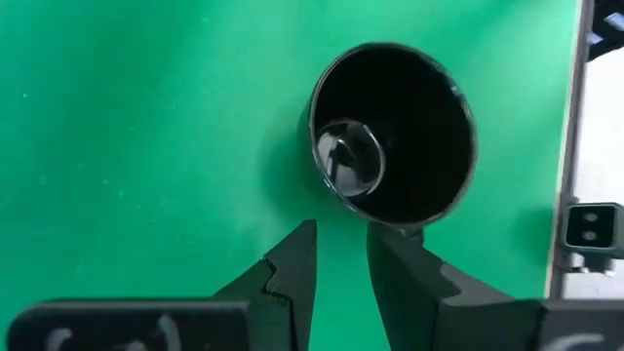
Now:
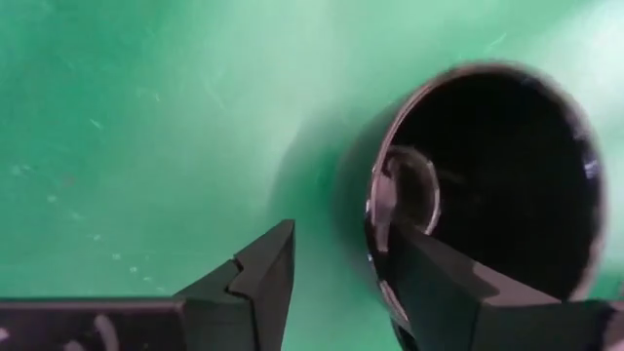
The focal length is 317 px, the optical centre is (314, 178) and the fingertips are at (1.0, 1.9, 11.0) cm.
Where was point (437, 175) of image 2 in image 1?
[372, 132]
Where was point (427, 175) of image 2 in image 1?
[366, 135]
